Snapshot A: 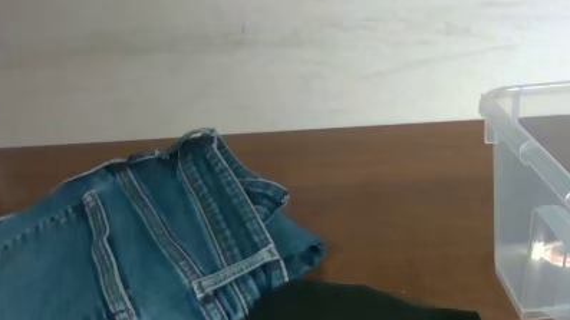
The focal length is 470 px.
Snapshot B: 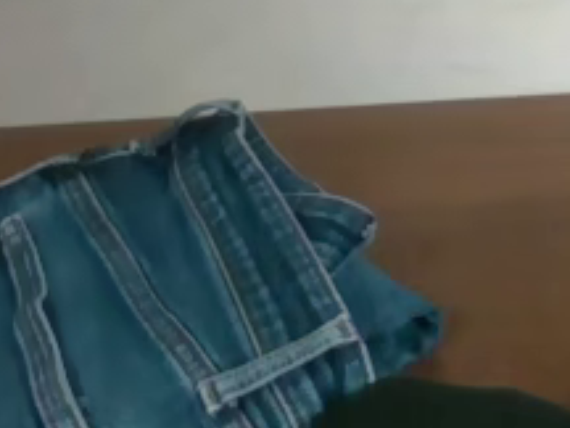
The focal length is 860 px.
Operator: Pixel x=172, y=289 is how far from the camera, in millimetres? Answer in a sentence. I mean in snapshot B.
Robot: The depth is 378 millimetres.
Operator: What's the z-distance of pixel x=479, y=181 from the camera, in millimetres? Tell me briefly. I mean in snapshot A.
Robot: Maybe 459 millimetres.
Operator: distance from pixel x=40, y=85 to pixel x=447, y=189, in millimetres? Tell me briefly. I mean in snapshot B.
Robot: approx 339 millimetres
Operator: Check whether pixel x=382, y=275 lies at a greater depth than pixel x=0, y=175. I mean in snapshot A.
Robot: no
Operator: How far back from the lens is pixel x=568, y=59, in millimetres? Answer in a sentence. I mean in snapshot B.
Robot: Pixel x=568, y=59 sits about 586 millimetres away.
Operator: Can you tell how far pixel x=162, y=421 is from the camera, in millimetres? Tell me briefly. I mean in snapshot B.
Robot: About 328 millimetres from the camera.
